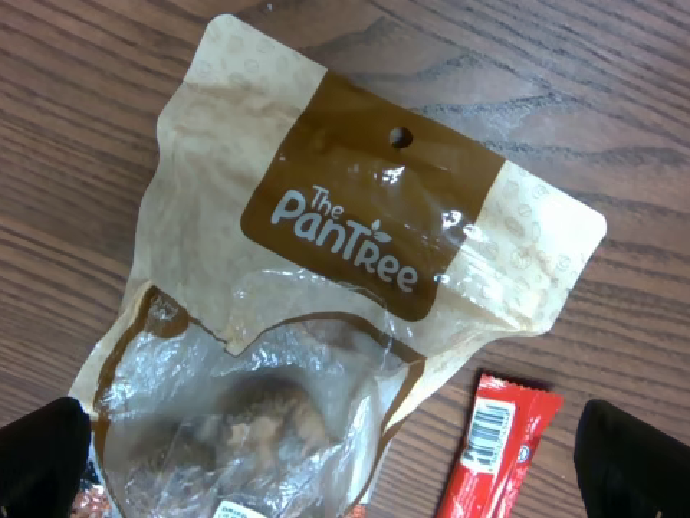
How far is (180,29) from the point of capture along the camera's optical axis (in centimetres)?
16.0

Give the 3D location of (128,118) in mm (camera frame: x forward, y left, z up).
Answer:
(169, 80, 52)

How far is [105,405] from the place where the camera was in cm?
18.7

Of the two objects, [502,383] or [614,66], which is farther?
[502,383]

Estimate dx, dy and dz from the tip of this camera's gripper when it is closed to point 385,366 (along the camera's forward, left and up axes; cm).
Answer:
(7.4, -1.9, -0.5)

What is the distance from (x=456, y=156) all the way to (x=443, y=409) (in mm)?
108

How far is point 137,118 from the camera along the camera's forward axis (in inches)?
6.65

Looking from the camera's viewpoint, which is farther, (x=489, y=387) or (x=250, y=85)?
(x=489, y=387)

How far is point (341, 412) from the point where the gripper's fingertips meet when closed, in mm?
92

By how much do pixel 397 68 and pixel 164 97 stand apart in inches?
3.31

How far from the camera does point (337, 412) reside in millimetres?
183

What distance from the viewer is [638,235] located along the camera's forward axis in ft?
0.59

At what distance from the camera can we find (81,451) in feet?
0.27

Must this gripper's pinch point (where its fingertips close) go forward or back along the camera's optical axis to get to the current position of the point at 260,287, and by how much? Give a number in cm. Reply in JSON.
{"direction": "forward", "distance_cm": 6.4}

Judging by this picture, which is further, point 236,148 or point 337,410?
point 337,410

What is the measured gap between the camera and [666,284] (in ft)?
0.61

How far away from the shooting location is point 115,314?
0.19 metres

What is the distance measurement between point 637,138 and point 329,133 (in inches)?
4.33

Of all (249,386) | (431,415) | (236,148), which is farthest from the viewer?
(431,415)

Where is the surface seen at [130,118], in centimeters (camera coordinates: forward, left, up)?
(16.9, 8.0, 5.2)

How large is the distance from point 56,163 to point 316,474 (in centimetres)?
15.6

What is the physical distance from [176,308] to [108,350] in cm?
3.5

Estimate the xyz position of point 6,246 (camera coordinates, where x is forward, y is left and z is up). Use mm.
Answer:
(183, 138, 5)

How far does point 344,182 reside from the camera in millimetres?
156

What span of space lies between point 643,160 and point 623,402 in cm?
10.0

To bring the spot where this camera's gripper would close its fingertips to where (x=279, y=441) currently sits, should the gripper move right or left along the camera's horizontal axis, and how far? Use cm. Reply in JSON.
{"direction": "left", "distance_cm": 2.0}

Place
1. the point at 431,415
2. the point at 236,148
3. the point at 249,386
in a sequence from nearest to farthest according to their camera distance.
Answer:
the point at 236,148 → the point at 249,386 → the point at 431,415
